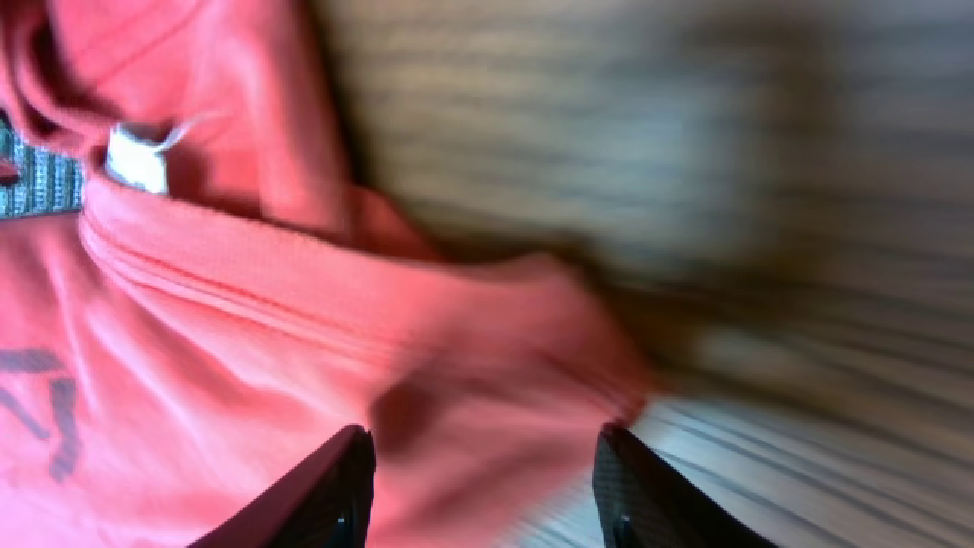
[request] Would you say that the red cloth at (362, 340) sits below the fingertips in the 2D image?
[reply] no
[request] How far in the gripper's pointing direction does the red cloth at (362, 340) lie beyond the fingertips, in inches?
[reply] 0.9 in
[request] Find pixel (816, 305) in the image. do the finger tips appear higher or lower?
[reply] lower
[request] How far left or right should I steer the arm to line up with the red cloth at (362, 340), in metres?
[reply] left by 0.027 m
